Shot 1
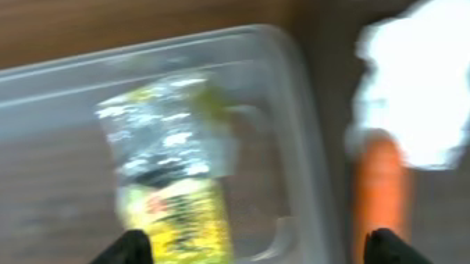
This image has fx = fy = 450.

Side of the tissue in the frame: right.
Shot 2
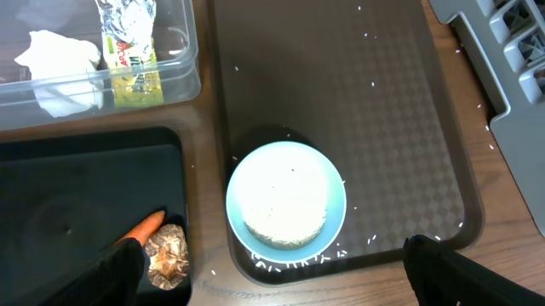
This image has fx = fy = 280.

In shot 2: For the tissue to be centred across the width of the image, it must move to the right.
